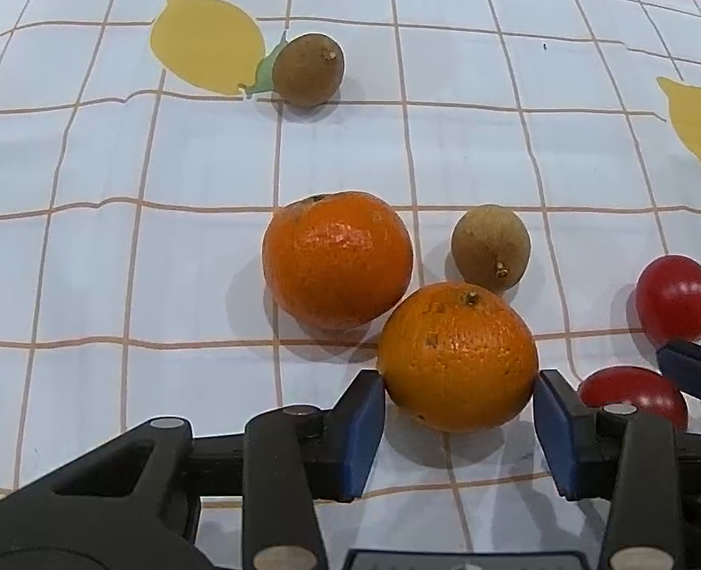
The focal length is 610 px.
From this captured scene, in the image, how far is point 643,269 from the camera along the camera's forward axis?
20.5 centimetres

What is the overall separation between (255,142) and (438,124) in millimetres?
70

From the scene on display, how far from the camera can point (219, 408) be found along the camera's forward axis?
0.174m

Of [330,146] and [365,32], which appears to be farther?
[365,32]

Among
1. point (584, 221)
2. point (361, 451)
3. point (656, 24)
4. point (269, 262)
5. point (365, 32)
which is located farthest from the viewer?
point (656, 24)

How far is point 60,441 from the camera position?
16.6 cm

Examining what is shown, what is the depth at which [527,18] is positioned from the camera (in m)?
0.262

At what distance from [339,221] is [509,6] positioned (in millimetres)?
174

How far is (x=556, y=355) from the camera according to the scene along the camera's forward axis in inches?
7.46

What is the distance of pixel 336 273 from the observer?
0.162 metres

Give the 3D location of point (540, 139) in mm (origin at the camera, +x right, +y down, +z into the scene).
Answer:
(74, -58, 227)

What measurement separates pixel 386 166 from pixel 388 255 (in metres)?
0.060

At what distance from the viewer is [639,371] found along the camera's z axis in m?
0.163

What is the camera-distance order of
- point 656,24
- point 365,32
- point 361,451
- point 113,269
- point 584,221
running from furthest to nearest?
point 656,24
point 365,32
point 584,221
point 113,269
point 361,451

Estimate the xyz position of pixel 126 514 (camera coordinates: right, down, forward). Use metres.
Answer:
(-0.030, 0.029, 0.071)

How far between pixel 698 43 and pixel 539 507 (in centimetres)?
26.4

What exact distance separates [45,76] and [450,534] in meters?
0.231

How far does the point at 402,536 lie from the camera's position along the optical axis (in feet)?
0.527

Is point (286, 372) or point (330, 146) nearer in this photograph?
point (286, 372)

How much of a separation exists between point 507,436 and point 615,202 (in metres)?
0.104

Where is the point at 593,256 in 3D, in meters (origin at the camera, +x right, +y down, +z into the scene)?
(0.087, -0.010, 0.206)

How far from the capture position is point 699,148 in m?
0.232

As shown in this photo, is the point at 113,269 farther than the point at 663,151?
No
